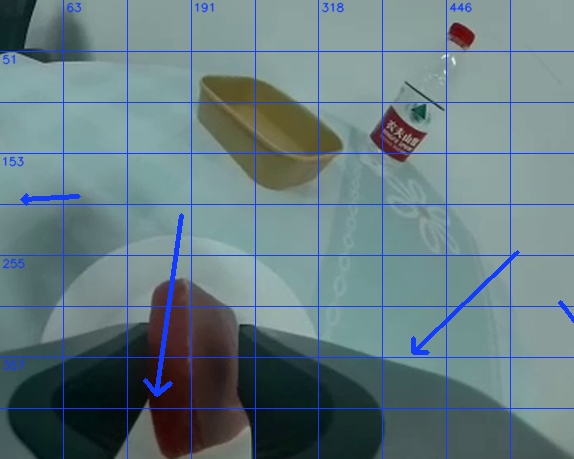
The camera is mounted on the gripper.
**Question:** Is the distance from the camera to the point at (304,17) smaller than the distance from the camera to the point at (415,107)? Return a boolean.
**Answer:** false

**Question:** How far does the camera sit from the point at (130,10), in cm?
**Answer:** That's 44.2 centimeters.

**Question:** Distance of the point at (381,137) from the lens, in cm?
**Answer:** Depth: 34.4 centimeters.

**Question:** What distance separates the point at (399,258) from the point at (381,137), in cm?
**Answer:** Somewhere around 17.1 centimeters.

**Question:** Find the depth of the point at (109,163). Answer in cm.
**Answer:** That's 17.1 centimeters.

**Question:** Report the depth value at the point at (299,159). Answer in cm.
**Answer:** Roughly 22.0 centimeters from the viewpoint.

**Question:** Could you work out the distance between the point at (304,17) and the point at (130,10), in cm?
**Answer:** My estimate is 51.1 centimeters.

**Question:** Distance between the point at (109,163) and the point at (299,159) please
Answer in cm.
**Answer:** roughly 17.2 centimeters

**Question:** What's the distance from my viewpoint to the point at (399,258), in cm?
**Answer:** Somewhere near 28.1 centimeters.

